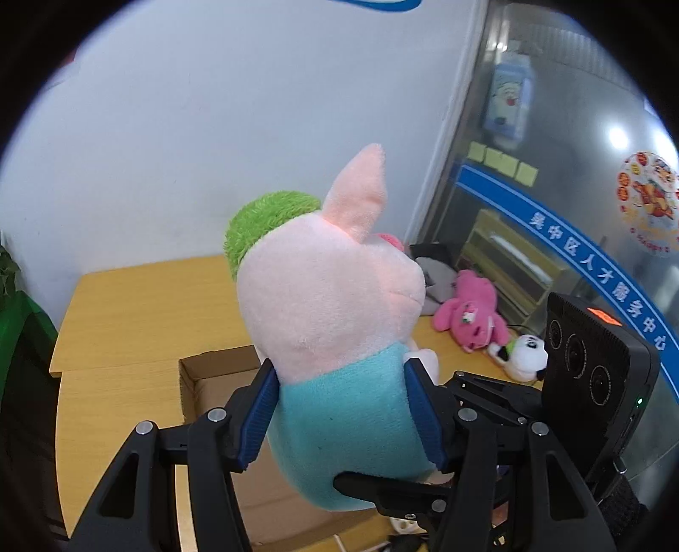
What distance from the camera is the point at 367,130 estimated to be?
0.728 m

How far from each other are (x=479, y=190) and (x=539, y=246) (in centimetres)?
32.9

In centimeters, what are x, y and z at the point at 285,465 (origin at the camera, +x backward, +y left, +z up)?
(-10.4, 2.7, -8.3)

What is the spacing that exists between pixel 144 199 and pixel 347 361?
789 millimetres

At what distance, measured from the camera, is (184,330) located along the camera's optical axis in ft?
1.737

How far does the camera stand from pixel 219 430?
2.65 inches

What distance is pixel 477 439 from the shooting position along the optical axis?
2.38 inches

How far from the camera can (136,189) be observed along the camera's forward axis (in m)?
0.529

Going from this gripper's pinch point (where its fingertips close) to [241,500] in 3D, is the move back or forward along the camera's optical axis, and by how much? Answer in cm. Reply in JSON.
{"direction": "forward", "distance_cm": 15.7}

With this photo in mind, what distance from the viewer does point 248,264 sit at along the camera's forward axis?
0.108 meters

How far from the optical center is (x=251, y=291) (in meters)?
0.108

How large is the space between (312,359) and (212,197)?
0.741 m

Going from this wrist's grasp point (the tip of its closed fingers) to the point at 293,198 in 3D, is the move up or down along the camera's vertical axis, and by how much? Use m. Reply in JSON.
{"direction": "up", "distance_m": 0.079}

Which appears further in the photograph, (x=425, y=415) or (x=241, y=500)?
(x=241, y=500)

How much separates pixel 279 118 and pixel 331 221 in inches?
27.34

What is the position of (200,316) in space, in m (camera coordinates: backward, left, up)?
(-0.574, 0.346, -0.059)

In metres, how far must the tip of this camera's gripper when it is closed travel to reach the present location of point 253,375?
0.406

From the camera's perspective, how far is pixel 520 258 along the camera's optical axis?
0.783 metres

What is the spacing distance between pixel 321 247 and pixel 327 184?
2.571ft

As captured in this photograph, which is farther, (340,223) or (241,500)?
(241,500)

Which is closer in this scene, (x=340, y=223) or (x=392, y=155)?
(x=340, y=223)

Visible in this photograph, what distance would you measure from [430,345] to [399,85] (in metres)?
0.833

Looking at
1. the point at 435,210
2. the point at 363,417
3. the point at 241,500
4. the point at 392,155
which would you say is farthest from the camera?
the point at 435,210

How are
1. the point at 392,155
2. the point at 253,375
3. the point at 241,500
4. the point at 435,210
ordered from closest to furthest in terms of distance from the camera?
the point at 241,500, the point at 253,375, the point at 392,155, the point at 435,210

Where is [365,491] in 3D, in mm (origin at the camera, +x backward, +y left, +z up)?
(-90, -11, -88)

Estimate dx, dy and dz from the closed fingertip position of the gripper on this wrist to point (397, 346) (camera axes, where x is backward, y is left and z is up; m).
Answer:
(0.019, -0.025, 0.011)

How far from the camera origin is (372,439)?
0.320 feet
